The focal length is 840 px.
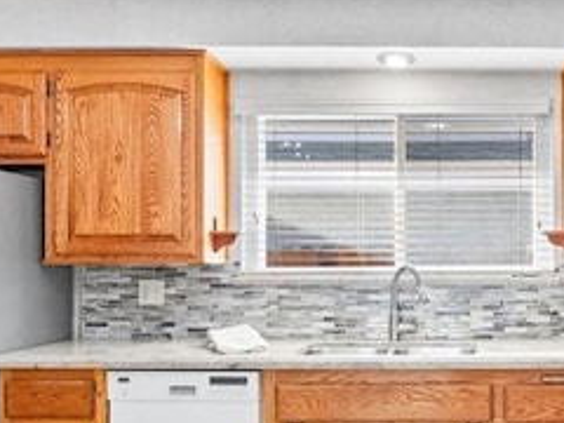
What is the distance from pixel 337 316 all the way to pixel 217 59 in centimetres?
123

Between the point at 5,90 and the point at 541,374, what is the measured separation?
246 centimetres

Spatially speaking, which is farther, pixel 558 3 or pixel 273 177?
pixel 273 177

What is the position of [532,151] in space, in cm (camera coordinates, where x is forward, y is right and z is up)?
(374, 114, 28)

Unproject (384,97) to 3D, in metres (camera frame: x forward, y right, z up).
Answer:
(3.84, 0.47, 0.52)

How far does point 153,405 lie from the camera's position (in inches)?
130

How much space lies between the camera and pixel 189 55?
365 centimetres

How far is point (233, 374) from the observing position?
3240 mm

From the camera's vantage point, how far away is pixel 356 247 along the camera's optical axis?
3860mm

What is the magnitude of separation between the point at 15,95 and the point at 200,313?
3.88 ft

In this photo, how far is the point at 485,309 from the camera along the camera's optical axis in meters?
3.69

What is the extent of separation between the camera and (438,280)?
3.74 meters

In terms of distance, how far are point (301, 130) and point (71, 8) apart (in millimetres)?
1055

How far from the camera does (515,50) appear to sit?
11.0ft

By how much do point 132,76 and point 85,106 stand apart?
0.76 feet

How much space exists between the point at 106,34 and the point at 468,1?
4.85ft

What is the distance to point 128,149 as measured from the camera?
366 cm

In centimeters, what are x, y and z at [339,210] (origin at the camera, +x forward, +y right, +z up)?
(389, 27, 0)

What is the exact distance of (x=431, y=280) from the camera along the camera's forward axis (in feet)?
12.3
